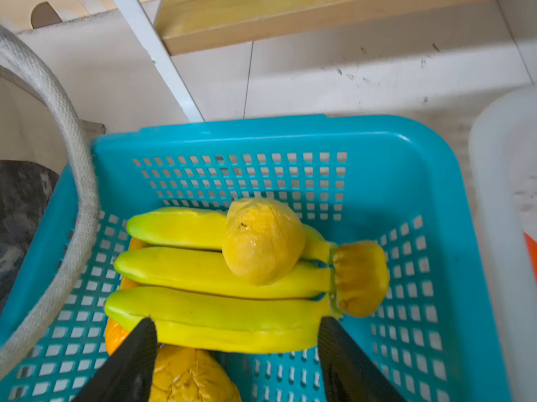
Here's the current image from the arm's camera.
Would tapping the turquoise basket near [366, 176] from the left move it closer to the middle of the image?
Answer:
no
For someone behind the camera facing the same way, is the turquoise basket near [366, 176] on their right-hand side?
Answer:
yes
